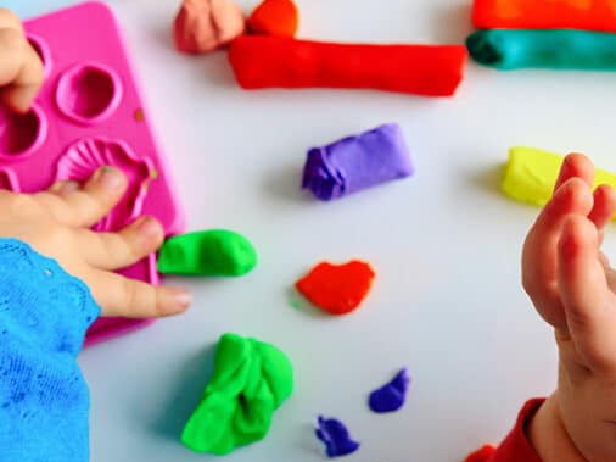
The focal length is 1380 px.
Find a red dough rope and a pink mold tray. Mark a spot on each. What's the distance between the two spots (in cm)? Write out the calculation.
Red dough rope: pixel (346, 66), depth ≈ 47.4 cm
Pink mold tray: pixel (62, 135), depth ≈ 47.8 cm
Difference in the image plane ≈ 10.1 cm
Depth difference = 47.8 - 47.4 = 0.4 cm
Total distance = sqrt(difference in the image plane^2 + depth difference^2) = sqrt(10.1^2 + 0.4^2) = 10.1 cm
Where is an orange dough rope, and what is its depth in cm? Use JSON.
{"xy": [610, 12], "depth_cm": 47.6}
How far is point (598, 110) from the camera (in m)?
0.475
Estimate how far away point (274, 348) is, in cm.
45.6
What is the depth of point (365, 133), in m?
0.469
